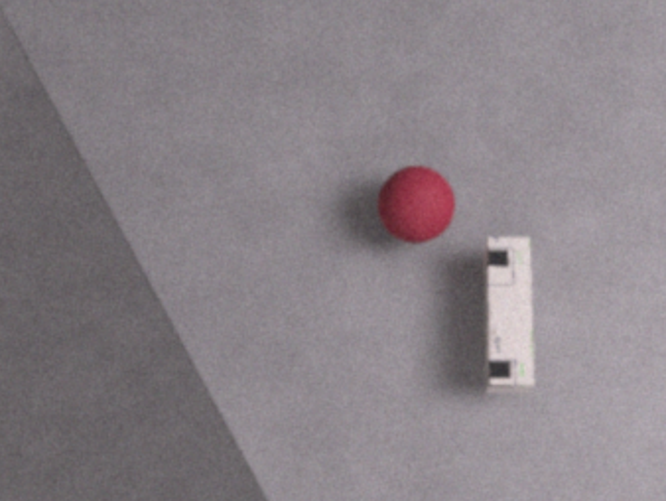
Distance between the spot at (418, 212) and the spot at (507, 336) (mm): 125
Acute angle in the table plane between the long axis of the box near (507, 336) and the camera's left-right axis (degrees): 89
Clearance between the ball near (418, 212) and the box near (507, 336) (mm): 35
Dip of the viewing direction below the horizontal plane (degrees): 74
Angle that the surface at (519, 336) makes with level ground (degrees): 0
